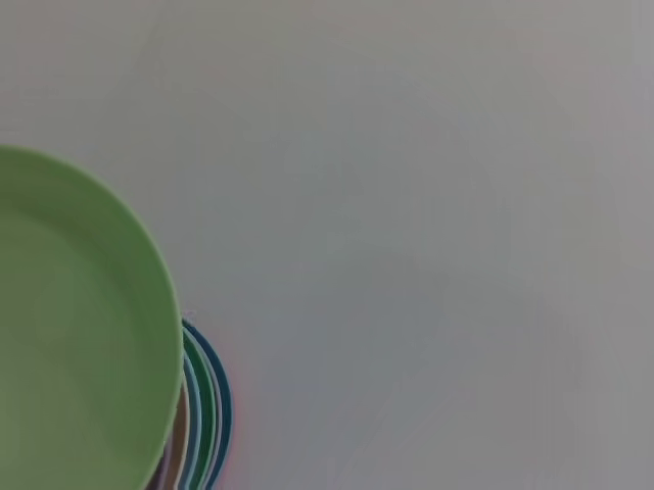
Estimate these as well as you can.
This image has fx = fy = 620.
The z-distance from the camera to point x=425, y=125 is 22.4 inches.
Point x=332, y=216 is at a depth of 22.0 inches.
From where the picture was taken, point x=300, y=309 is about 21.4 inches away.
As far as I can tell, point x=432, y=105 is 22.5 inches from the camera.
